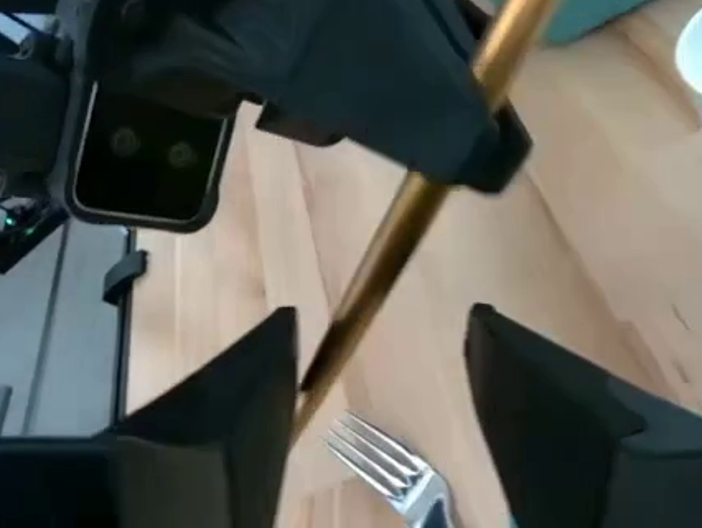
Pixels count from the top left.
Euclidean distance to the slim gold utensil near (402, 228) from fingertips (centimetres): 3
